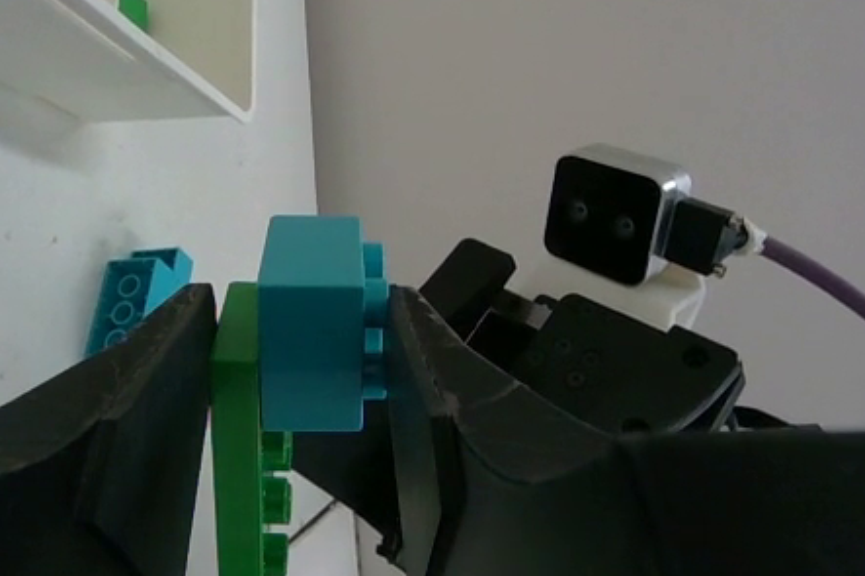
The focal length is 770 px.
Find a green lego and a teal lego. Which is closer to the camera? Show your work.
Green lego: pixel (250, 496), depth ≈ 15.4 cm
Teal lego: pixel (137, 282), depth ≈ 41.3 cm
Compare the depths: 15.4 < 41.3
Answer: green lego
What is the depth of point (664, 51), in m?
0.727
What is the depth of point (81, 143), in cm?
41.0
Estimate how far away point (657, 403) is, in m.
0.206
